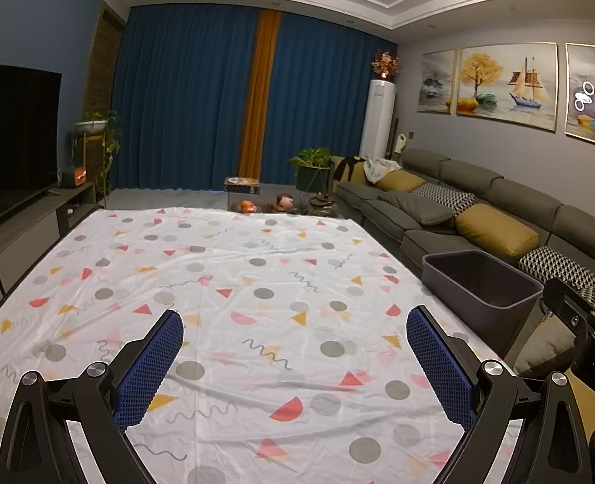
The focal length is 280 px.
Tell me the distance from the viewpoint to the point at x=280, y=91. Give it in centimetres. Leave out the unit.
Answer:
297.1
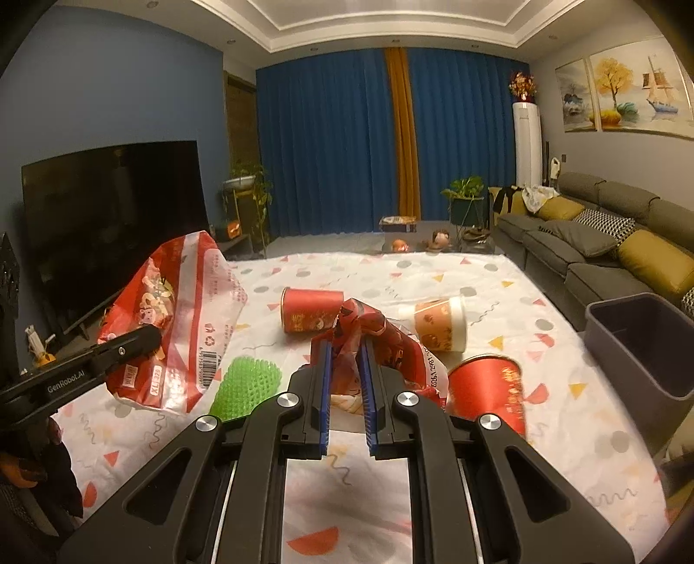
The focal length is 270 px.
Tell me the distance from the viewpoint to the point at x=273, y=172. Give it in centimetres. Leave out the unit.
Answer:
312.6
